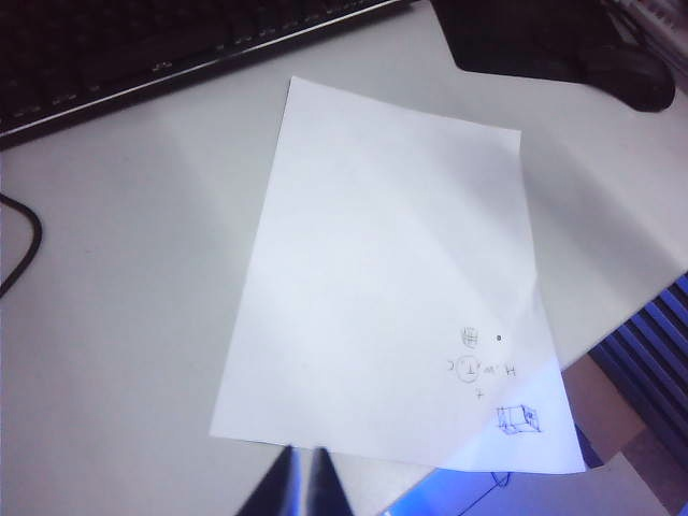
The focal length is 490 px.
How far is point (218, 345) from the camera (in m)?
0.283
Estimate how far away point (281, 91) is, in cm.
40.7
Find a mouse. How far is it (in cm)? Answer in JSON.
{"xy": [635, 76], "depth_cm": 50.6}
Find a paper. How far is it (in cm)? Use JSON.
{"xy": [387, 278], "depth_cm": 33.5}
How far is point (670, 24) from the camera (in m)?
0.581
